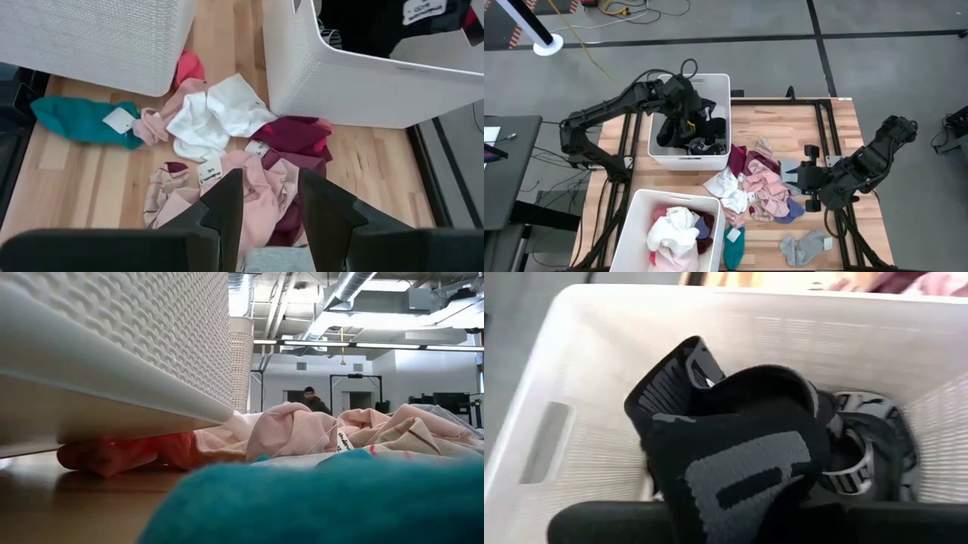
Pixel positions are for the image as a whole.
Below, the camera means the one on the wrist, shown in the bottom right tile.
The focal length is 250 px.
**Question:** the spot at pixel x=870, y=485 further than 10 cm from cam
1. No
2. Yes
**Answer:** 2

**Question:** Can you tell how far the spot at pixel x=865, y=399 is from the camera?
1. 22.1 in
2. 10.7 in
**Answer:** 2

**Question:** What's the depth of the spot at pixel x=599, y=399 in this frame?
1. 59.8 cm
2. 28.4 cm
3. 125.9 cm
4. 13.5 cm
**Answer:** 2

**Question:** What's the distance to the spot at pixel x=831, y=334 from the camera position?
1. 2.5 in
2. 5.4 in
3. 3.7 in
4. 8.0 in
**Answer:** 4

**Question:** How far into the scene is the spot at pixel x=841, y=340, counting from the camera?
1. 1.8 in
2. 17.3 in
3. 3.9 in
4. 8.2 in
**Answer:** 4

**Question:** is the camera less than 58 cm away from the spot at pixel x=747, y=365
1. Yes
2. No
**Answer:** 1

